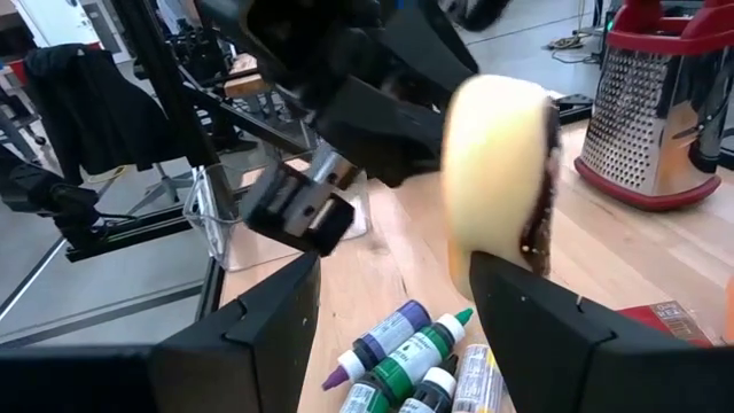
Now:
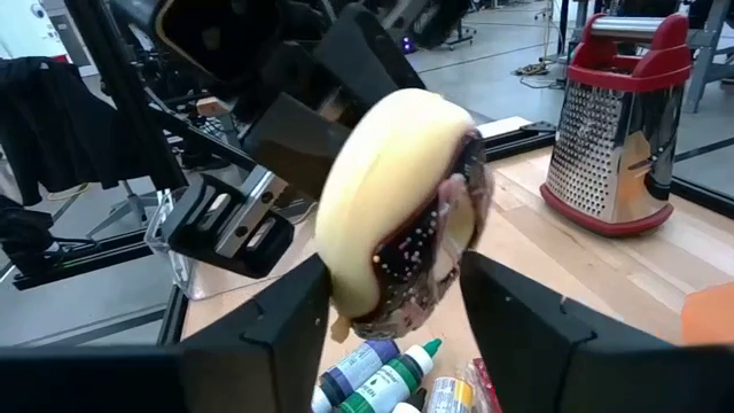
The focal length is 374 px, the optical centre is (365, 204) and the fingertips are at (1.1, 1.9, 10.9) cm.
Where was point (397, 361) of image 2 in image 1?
[429, 329]
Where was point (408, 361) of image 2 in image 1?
[440, 329]
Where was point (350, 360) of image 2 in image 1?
[382, 328]
